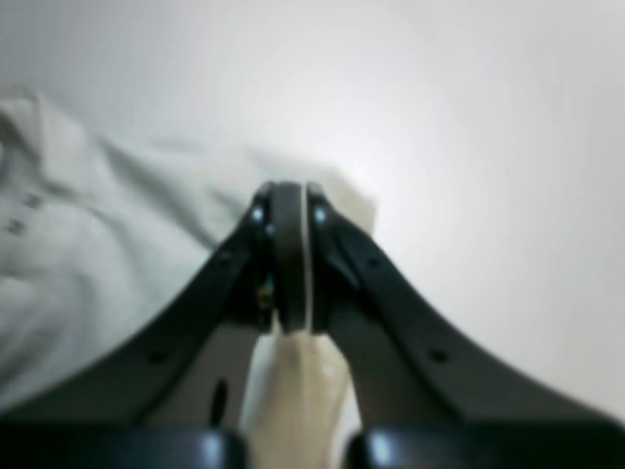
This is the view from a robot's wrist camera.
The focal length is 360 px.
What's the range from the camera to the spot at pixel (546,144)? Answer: 19.6 centimeters
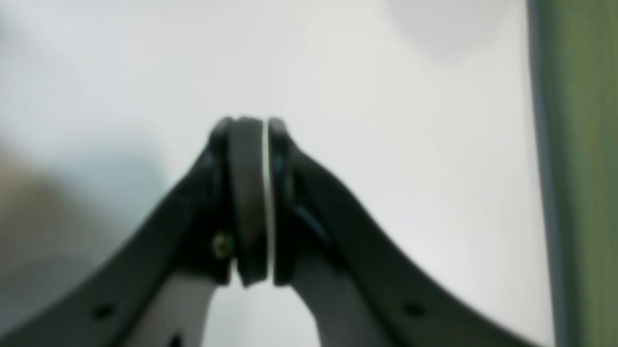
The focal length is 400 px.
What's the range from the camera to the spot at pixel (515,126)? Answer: 21.8 centimeters
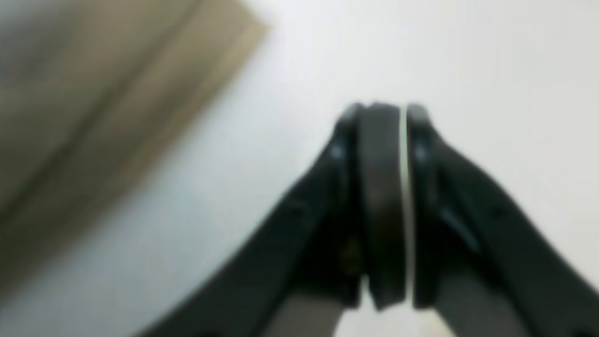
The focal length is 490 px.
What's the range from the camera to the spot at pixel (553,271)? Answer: 6.3 centimeters
